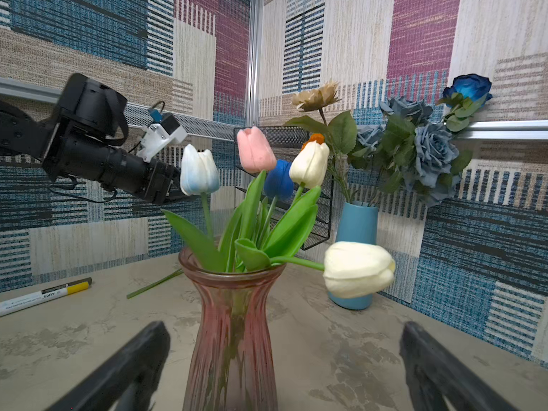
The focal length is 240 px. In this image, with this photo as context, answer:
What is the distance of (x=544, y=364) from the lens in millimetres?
426

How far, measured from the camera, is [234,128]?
862mm

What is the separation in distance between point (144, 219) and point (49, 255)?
22.5cm

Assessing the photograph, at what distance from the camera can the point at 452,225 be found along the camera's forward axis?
51.8 cm

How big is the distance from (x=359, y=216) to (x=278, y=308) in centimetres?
25.2

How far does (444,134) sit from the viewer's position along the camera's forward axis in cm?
39.7

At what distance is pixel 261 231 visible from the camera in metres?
0.213

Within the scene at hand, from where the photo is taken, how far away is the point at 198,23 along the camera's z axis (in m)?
0.763

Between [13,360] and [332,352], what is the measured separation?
48.0 cm

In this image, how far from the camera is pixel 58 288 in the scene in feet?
1.696

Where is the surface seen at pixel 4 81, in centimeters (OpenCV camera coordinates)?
(-54.3, -23.6, 50.3)

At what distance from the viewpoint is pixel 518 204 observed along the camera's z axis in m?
0.439

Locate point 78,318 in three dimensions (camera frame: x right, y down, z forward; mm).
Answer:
(-356, 194, 457)

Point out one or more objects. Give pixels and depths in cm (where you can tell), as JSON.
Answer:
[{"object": "marker", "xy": [42, 297], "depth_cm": 49.3}, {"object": "ribbed pink glass vase", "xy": [234, 345]}]

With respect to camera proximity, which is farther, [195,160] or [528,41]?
[528,41]

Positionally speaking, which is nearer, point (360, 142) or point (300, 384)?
point (300, 384)

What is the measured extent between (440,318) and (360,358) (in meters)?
0.275

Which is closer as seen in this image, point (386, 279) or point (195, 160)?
point (386, 279)
